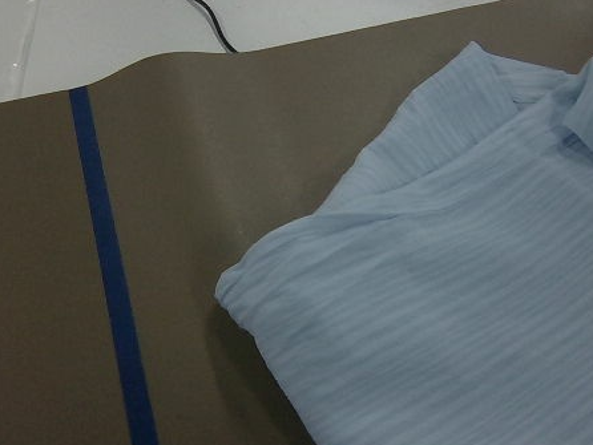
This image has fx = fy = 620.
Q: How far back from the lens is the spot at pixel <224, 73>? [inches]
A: It's roughly 13.7 inches from the lens.
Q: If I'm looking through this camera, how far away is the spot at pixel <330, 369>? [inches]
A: About 10.2 inches from the camera.
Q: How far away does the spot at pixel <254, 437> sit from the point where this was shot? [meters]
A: Roughly 0.250 meters from the viewpoint.
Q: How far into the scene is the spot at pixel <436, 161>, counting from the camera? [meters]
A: Depth: 0.324 meters.
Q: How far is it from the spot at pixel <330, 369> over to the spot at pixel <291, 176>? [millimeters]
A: I'd say 104 millimeters.
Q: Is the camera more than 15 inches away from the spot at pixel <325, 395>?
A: No
